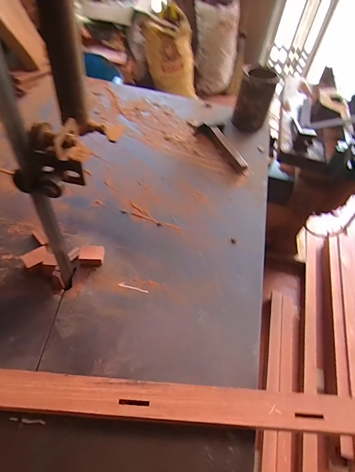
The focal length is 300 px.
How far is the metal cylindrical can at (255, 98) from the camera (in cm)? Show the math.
Opposite edges: (262, 66), (246, 133)
True size ≈ 23.5 cm
Apparent size = √((262 - 246)² + (133 - 66)²) = 69 px
Depth = focal length × true size / apparent size = 300 × 23.5 / 69 = 102.2 cm
